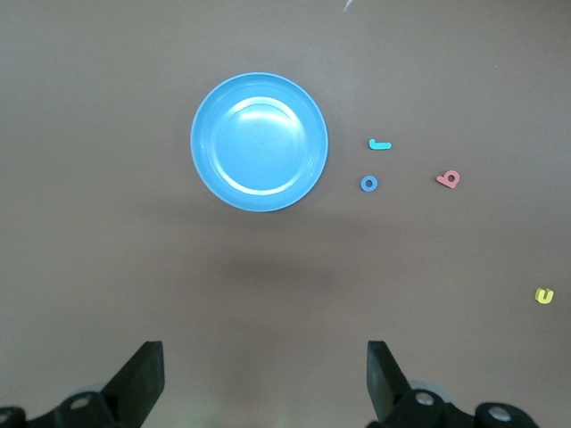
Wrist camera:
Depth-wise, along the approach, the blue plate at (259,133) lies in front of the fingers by 0.36 m.
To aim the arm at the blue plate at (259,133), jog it 0.03 m to the left and 0.16 m up.
